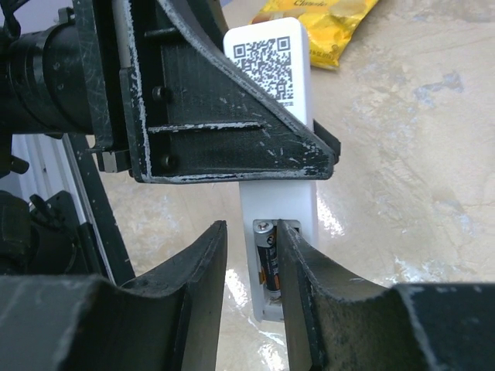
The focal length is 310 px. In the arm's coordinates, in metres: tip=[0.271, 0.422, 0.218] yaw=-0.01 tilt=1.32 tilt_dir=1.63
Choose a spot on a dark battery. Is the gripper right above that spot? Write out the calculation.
Dark battery: at (265, 231)
Going straight down, the gripper lands at: (252, 228)
Error right in the image ≈ 0.007 m
Error up in the image ≈ -0.002 m
Image right, in the arm's axes = (cos(yaw), sin(yaw)) = (cos(-0.01), sin(-0.01)) = (1.000, -0.010)
Image up, in the arm's axes = (-sin(yaw), cos(yaw)) = (0.010, 1.000)
Move = error right × image right + error up × image up = 0.007 × (1.000, -0.010) + (-0.002) × (0.010, 1.000) = (0.007, -0.002) m
Goal = tip + move = (0.271, 0.422) + (0.007, -0.002) = (0.278, 0.420) m
Distance to move = √(0.007² + (-0.002)²) = 0.007 m
Lined up (within 0.02 m)? 0.007 < 0.02, so yes
